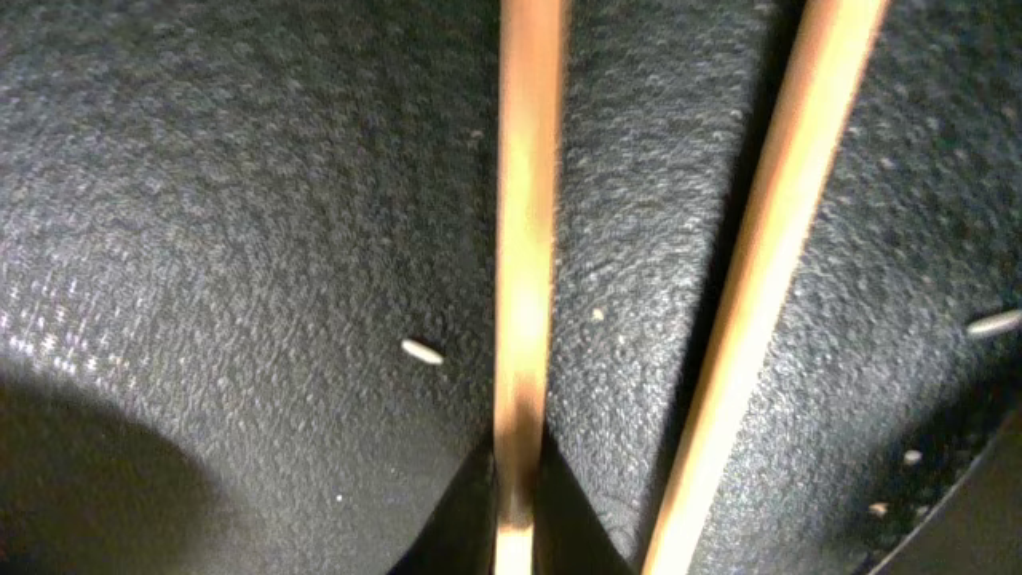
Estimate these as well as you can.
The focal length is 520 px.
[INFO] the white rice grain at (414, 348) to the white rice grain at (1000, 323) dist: 10cm
